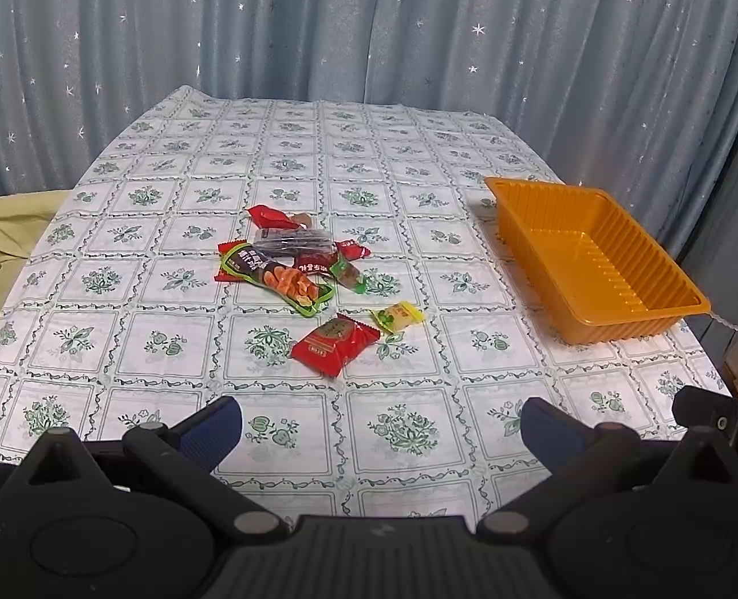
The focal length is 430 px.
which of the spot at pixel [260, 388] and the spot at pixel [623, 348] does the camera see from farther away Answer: spot at pixel [623, 348]
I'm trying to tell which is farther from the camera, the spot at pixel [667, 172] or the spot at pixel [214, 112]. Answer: spot at pixel [667, 172]
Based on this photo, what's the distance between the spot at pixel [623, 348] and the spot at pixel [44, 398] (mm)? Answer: 576
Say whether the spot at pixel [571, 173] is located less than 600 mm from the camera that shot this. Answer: No
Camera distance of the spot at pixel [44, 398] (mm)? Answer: 289
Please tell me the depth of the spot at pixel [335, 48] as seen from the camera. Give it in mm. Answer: 822
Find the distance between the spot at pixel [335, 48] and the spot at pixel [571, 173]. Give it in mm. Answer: 740
